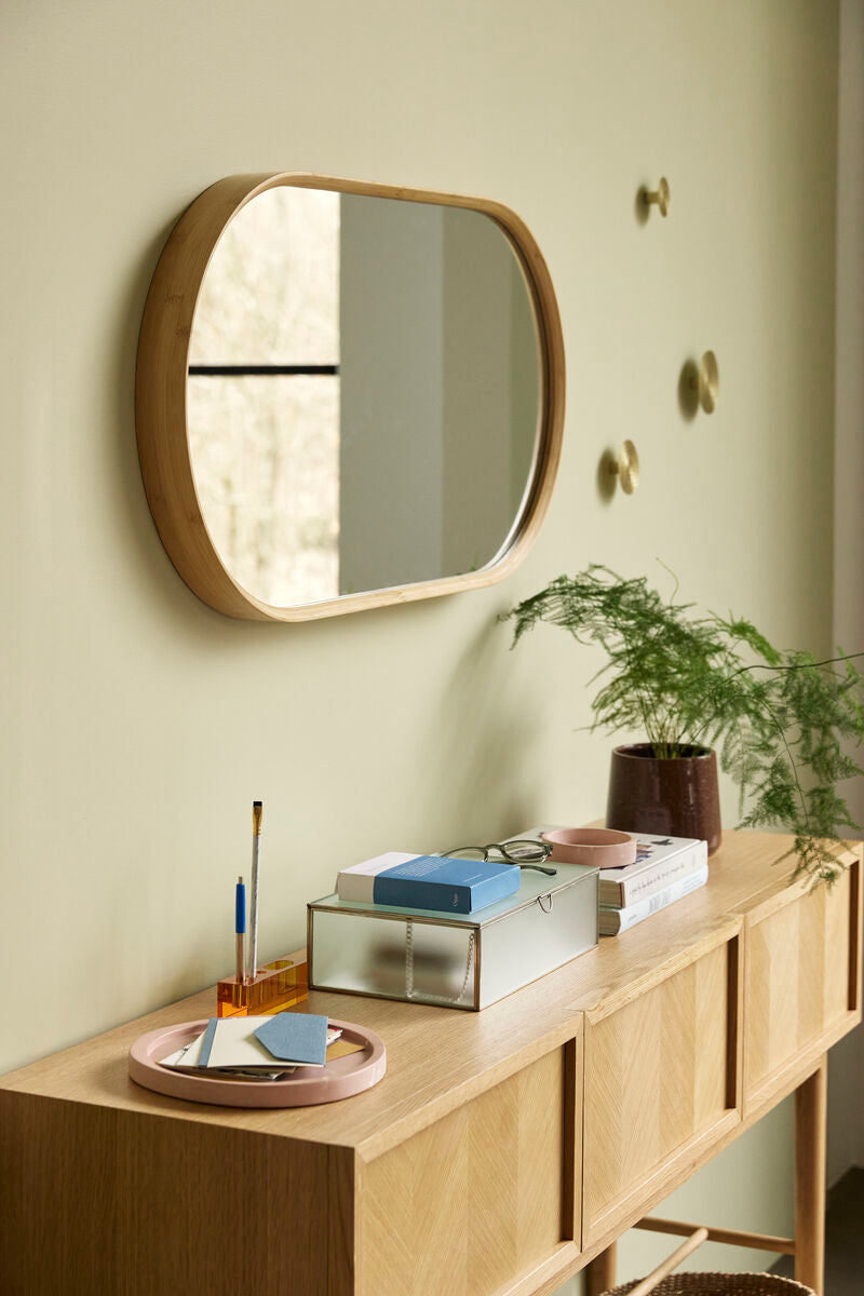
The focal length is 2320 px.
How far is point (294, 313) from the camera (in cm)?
252.7
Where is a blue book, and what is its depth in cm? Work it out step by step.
Pixel: (429, 882)
Opposite edges: (337, 881), (518, 882)
Size in the image = √((518 − 337)² + (882 − 881)²) = 181 px
Real size ≈ 19.2 cm
Distance = focal length × real size ÷ size in the image = 2320 × 19.2 ÷ 181 = 246.1 cm
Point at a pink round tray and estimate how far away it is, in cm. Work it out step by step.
Pixel: (259, 1090)
Opposite edges: (130, 1069), (383, 1071)
Size in the image = √((383 − 130)² + (1071 − 1069)²) = 253 px
Real size ≈ 23.8 cm
Distance = focal length × real size ÷ size in the image = 2320 × 23.8 ÷ 253 = 218.2 cm
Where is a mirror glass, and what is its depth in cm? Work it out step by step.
Pixel: (362, 395)
Opposite edges: (346, 594), (374, 197)
Size in the image = √((374 − 346)² + (594 − 197)²) = 398 px
Real size ≈ 45.5 cm
Distance = focal length × real size ÷ size in the image = 2320 × 45.5 ÷ 398 = 265.2 cm
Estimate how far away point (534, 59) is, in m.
3.04
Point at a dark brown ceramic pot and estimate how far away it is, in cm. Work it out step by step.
Pixel: (664, 793)
Opposite edges: (609, 778), (719, 809)
Size in the image = √((719 − 609)² + (809 − 778)²) = 114 px
Real size ≈ 15.0 cm
Distance = focal length × real size ÷ size in the image = 2320 × 15.0 ÷ 114 = 305.3 cm
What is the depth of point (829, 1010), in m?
3.15
